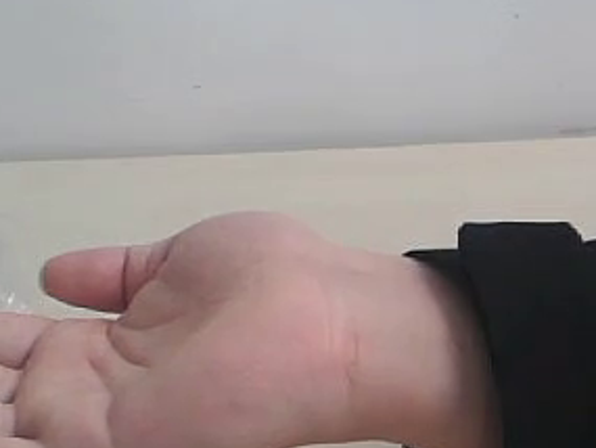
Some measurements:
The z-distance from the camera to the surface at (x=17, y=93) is 0.687 meters.
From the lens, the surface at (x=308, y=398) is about 0.236 meters away.
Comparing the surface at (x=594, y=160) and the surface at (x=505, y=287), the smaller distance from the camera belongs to the surface at (x=505, y=287).
